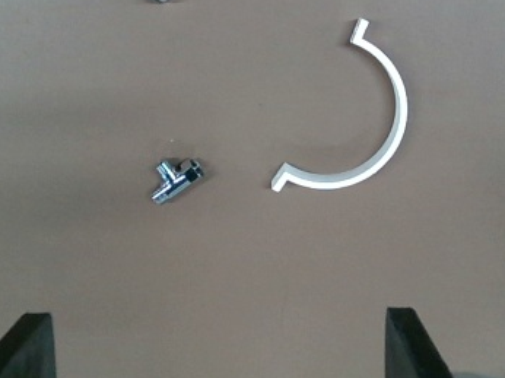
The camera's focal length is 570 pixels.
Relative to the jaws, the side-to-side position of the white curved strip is 1.6 in to the right.
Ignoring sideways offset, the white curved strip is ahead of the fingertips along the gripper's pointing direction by 16.5 in.
